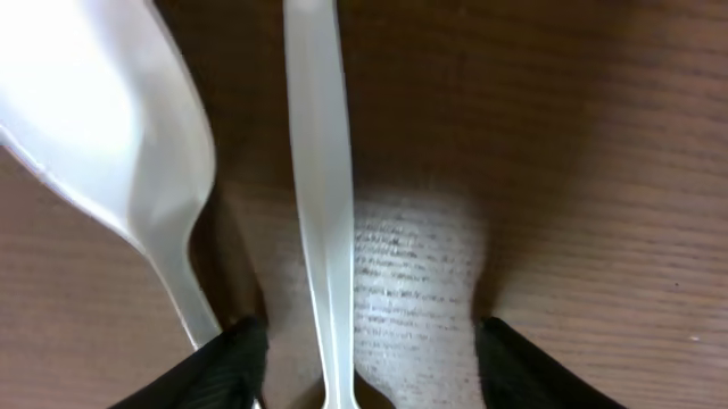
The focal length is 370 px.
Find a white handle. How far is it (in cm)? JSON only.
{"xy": [316, 97], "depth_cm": 6.9}
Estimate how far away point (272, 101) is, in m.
0.07
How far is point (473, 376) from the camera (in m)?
0.11
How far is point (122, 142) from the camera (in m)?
0.07
